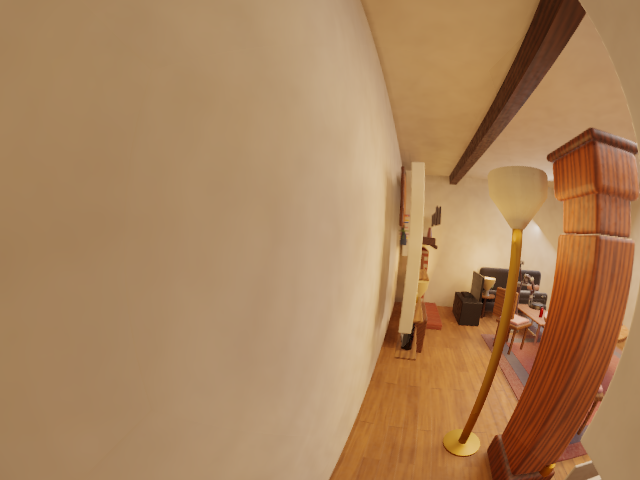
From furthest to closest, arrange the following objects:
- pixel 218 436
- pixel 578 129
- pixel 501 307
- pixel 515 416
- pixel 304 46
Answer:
pixel 501 307 → pixel 578 129 → pixel 515 416 → pixel 304 46 → pixel 218 436

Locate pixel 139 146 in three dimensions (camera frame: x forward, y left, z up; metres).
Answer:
(0.191, 0.179, 0.093)

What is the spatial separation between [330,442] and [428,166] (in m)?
5.268

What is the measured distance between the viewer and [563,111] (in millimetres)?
1538

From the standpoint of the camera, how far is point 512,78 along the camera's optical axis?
4.399ft

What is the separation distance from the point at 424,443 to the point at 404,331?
3.568 feet

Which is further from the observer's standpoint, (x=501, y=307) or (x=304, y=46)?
(x=501, y=307)

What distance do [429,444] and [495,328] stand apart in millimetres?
3565

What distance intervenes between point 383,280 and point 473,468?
2060 millimetres

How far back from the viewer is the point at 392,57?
165.6 cm

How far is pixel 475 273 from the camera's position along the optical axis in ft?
15.486

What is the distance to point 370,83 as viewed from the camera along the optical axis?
1.321 metres

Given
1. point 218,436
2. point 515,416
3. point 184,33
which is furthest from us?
point 515,416

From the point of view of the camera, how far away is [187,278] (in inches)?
10.68

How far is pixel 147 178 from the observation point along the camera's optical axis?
20.8 cm

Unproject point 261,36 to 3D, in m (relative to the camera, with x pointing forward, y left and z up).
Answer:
(0.335, 0.105, 0.364)

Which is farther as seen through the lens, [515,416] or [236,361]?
[515,416]

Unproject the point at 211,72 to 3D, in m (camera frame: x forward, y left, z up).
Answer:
(0.259, 0.144, 0.223)

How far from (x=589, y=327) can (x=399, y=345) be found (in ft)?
6.331

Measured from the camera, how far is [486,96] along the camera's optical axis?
1886 millimetres

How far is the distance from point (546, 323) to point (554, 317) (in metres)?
0.107

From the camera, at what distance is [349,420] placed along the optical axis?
5.198 ft
